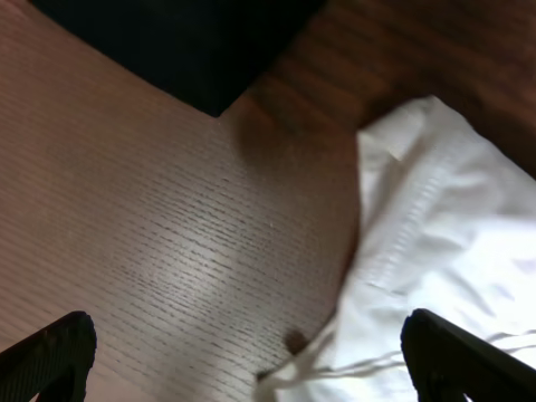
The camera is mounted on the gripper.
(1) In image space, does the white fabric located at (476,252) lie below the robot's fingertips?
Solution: no
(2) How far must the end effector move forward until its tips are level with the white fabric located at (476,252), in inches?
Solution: 3.0
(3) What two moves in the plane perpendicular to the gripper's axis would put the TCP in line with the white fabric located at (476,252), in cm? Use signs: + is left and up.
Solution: -11.2, -2.8
